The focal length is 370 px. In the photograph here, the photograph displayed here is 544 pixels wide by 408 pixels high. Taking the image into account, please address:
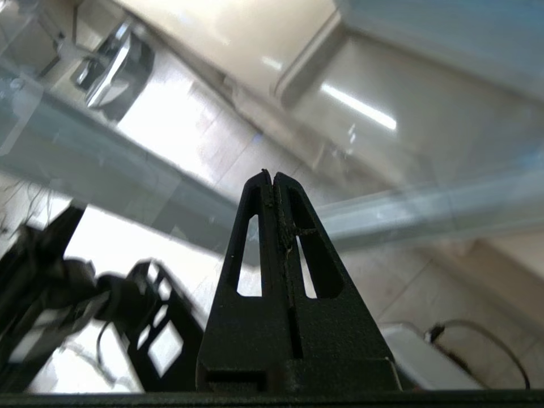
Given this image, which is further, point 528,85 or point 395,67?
point 395,67

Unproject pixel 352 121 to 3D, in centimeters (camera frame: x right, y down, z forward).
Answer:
(10.2, -10.6, 49.1)

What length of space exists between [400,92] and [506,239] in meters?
0.210

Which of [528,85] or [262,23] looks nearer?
[528,85]

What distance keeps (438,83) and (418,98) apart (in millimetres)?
26

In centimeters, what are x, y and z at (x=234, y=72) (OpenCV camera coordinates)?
(-6.8, -23.3, 65.4)

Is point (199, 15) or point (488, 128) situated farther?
point (199, 15)

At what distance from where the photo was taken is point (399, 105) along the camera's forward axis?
46.2cm

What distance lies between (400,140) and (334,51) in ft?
0.596

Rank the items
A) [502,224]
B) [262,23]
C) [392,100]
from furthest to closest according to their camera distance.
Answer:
[262,23]
[392,100]
[502,224]

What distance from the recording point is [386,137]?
457 mm

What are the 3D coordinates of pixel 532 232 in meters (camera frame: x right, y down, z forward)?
(0.232, 0.025, 0.349)

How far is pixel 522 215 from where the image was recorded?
345mm

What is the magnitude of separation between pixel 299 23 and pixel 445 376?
0.803 meters

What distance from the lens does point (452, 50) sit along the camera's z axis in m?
0.398

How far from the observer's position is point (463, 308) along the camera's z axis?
1039 millimetres

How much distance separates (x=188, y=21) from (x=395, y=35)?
0.529 m

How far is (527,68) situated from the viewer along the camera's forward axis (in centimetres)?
35.1

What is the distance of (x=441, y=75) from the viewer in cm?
44.4

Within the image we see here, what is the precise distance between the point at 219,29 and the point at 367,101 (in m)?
0.400

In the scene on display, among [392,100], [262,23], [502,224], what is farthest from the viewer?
[262,23]

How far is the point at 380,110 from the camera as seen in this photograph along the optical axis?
0.474 m

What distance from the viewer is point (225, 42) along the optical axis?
27.77 inches
